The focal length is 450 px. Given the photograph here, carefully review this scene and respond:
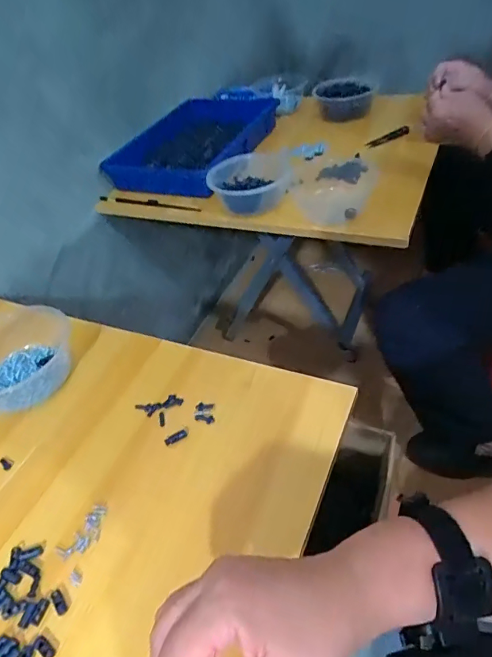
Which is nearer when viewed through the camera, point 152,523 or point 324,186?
point 152,523

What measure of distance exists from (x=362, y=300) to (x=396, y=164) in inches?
16.26

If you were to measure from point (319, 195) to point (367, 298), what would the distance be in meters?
0.419

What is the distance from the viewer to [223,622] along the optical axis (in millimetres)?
215

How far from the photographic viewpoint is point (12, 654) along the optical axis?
1.094ft

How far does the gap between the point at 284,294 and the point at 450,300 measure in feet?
1.642

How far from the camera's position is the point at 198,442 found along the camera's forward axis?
1.456ft

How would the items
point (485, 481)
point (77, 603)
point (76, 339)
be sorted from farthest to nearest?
point (485, 481)
point (76, 339)
point (77, 603)

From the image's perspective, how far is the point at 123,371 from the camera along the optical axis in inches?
20.53

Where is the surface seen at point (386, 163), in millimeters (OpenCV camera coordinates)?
(220, -258, 701)

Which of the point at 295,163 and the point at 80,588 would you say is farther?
the point at 295,163

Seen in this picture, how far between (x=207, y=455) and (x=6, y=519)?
0.192 meters

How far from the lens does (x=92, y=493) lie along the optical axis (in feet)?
1.385

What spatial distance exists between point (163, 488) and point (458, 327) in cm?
54.2

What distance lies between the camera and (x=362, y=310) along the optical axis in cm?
105.4

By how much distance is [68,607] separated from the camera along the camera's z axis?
354 mm

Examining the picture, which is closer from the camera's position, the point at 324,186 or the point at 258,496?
the point at 258,496

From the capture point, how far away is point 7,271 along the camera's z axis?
709 millimetres

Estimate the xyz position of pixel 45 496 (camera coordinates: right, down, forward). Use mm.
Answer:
(-191, 159, 426)

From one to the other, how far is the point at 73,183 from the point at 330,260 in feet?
2.316

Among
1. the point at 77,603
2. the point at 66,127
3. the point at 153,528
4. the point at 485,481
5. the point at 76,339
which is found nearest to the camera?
the point at 77,603

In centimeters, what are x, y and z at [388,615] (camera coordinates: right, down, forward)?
(7.6, 15.3, 23.8)

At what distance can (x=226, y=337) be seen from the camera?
119.8cm
